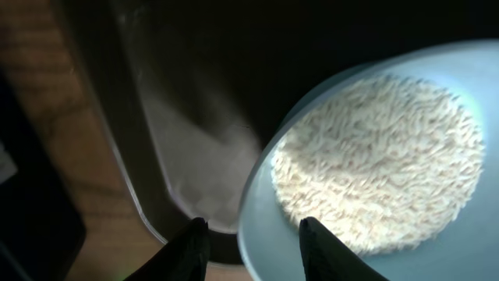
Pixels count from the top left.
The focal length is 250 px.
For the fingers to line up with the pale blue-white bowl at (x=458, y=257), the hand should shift 3.9 in to the right.
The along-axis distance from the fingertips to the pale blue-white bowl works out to 0.4 in.
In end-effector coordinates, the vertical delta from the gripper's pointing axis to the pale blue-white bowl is 1.1 in down.
